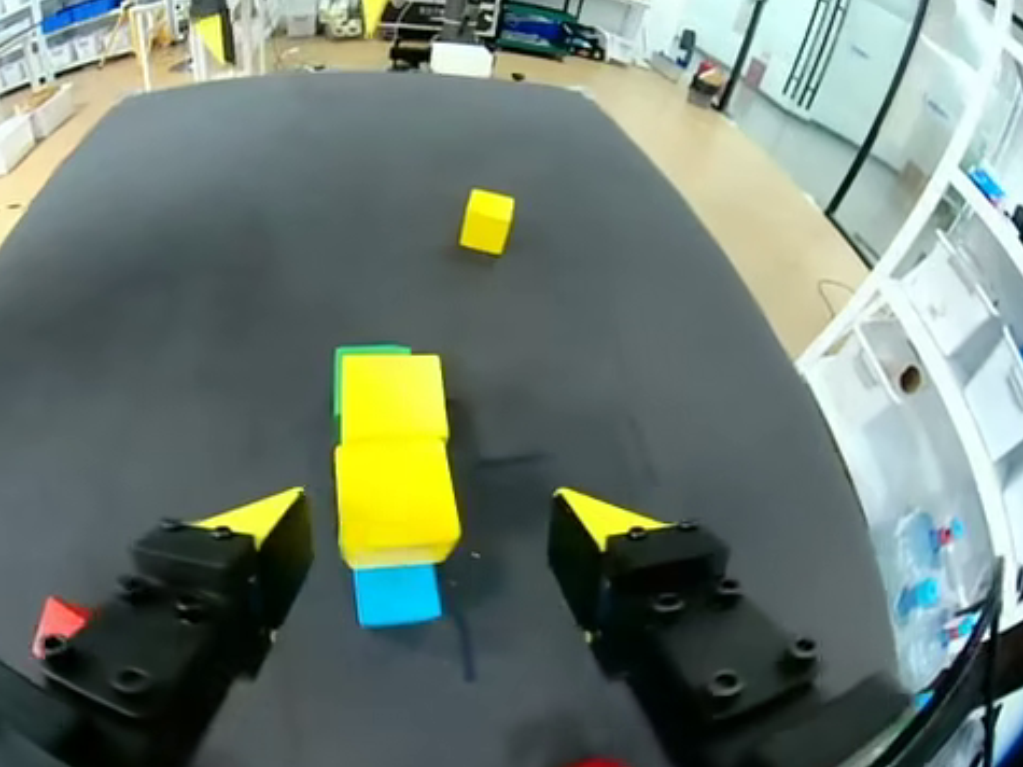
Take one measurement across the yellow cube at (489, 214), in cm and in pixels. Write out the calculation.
Physical size ~ 4.3 cm
Edge pixels: (480, 251), (495, 192)
Size in the image = sqrt((495 - 480)**2 + (251 - 192)**2) = 61 px
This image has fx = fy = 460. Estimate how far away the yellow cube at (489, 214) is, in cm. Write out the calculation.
Depth = focal length * physical size / size in the image = 460 * 4.3 / 61 = 32.4 cm
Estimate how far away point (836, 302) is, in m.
1.72
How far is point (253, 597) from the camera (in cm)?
7.0
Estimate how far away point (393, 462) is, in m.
0.12
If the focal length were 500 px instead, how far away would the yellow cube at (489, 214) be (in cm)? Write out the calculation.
Depth = focal length * physical size / size in the image = 500 * 4.3 / 61 = 35.2 cm
